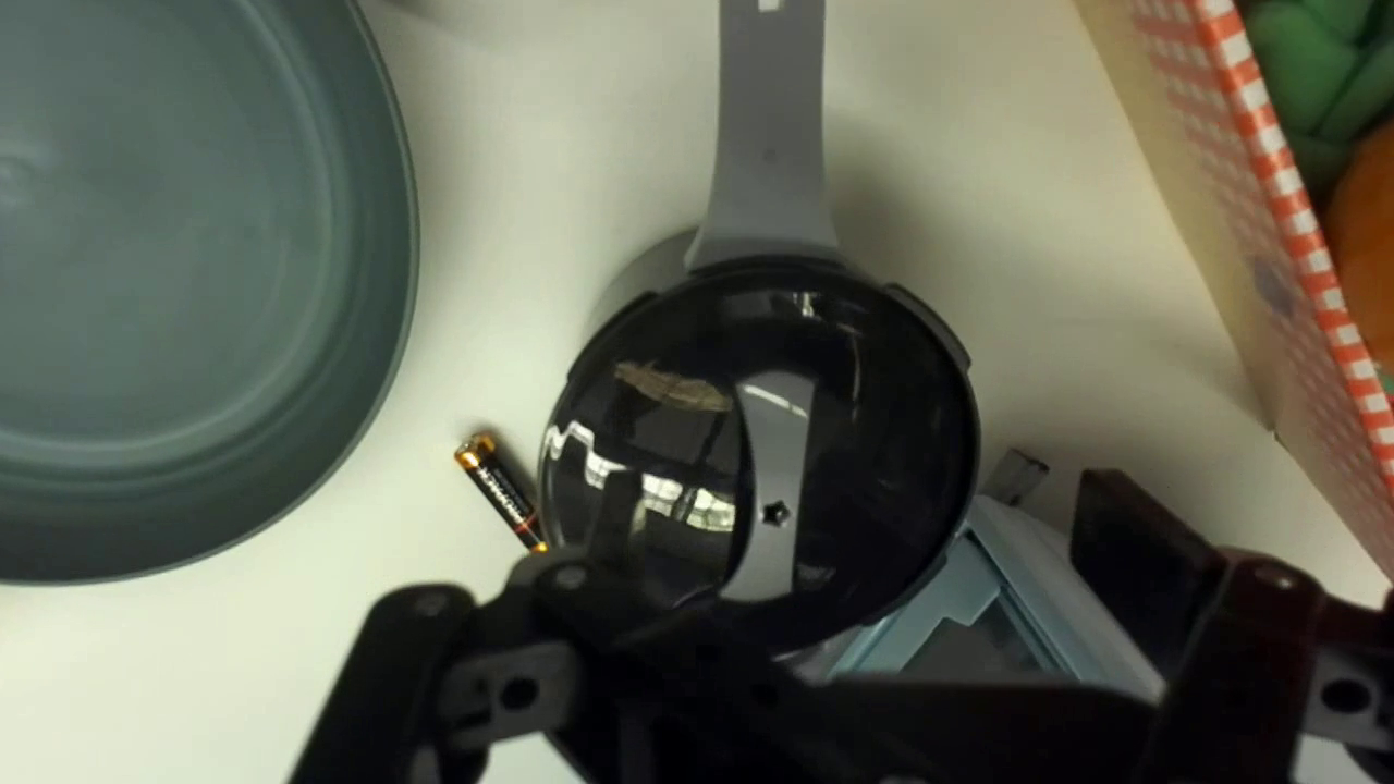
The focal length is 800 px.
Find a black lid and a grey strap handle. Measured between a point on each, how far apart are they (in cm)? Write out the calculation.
Black lid: pixel (777, 350), depth ~ 17.9 cm
Grey strap handle: pixel (767, 205), depth ~ 18.2 cm
Gap in the image plane ~ 3.3 cm
Depth gap = 18.2 - 17.9 = 0.3 cm
Distance = sqrt(gap in the image plane**2 + depth gap**2) = sqrt(3.3**2 + 0.3**2) = 3.3 cm
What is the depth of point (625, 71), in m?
0.24
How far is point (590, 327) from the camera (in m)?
0.27
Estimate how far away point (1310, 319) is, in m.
0.18
